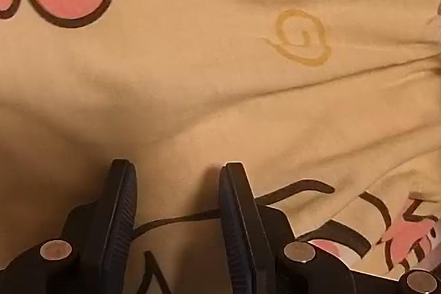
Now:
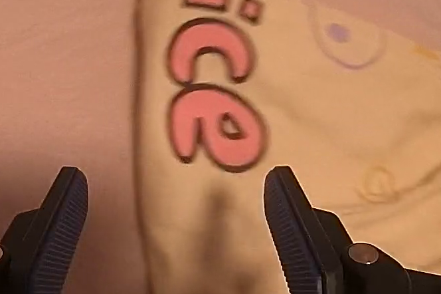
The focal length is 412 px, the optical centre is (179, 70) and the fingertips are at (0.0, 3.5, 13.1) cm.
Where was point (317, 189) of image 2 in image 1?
[198, 42]
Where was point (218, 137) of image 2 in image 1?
out of view
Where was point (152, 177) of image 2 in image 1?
out of view
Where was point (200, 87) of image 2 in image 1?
out of view
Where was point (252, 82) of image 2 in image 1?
out of view
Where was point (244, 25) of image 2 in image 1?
out of view
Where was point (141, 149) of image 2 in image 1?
out of view
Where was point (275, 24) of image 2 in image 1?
out of view
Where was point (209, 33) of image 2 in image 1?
out of view
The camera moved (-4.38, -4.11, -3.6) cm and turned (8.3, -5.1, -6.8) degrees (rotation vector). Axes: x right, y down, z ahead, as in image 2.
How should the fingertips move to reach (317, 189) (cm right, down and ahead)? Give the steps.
In image 1: (198, 42)
Lens distortion: too large to triangulate
Estimated depth ≈ 17.3 cm
Right of the camera ≈ 6.2 cm
Down from the camera ≈ 5.3 cm
Offset = (right, down, depth) - fingertips = (6.2, 5.3, 17.3) - (0.0, 3.5, 13.1) = (6.2, 1.8, 4.2) cm
Between the fingers? no
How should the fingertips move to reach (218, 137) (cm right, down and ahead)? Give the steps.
In image 1: out of view, so can't triangulate
Estimated depth ≈ 16.7 cm
Right of the camera = (x - centre x) × depth / focal length = (218 - 179) × 16.7 / 412 = 1.6 cm
Down from the camera = (y - centre y) × depth / focal length = (137 - 70) × 16.7 / 412 = 2.7 cm
Offset = (right, down, depth) - fingertips = (1.6, 2.7, 16.7) - (0.0, 3.5, 13.1) = (1.6, -0.8, 3.6) cm
Between the fingers? no
